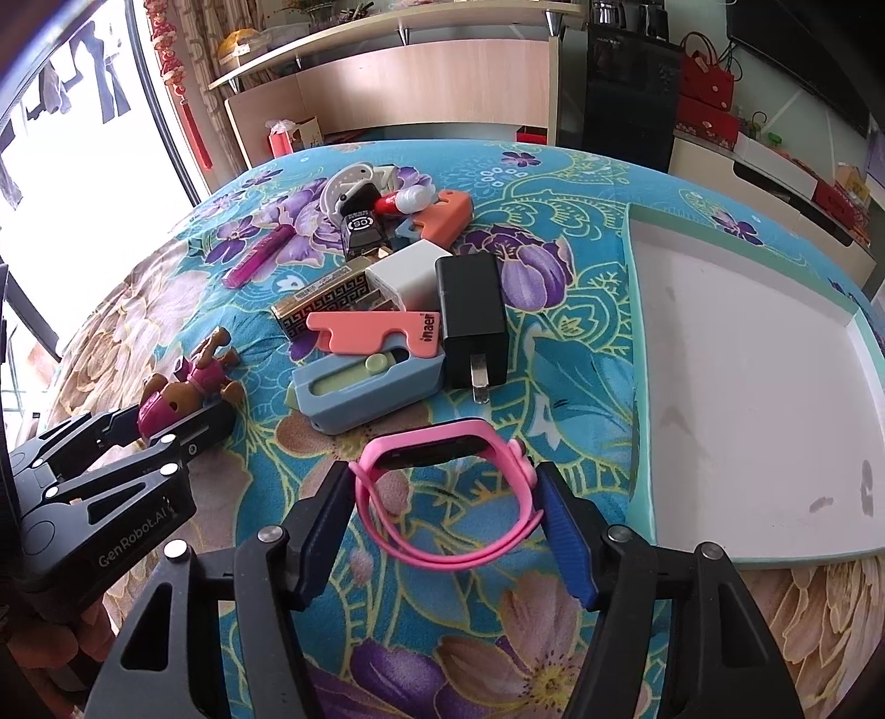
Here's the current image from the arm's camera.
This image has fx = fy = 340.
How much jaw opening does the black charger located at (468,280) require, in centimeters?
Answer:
2.5 centimeters
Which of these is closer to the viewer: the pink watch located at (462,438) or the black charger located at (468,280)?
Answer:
the pink watch
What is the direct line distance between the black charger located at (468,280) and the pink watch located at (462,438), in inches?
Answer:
2.8 inches
